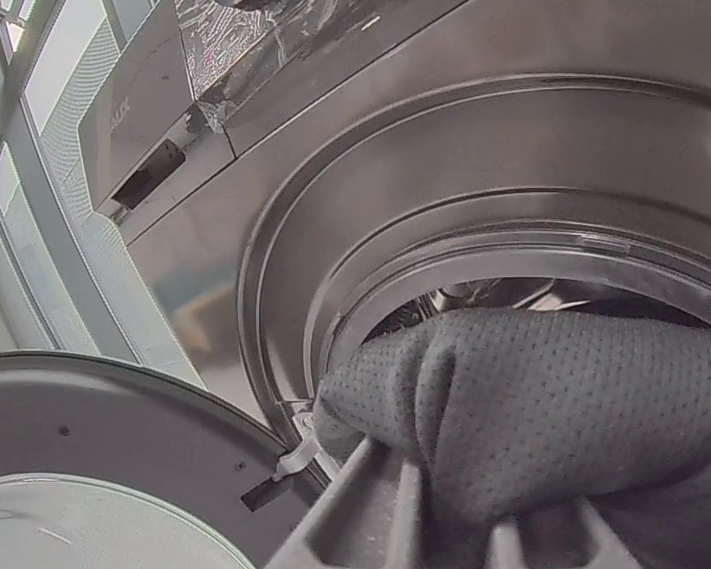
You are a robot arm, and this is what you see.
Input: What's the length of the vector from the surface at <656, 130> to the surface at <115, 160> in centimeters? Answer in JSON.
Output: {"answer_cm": 35.7}
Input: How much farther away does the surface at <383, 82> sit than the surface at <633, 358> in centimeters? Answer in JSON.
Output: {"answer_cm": 10.9}
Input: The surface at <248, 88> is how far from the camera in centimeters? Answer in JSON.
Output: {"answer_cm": 22.1}
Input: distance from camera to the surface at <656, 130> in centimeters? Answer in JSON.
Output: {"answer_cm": 13.6}
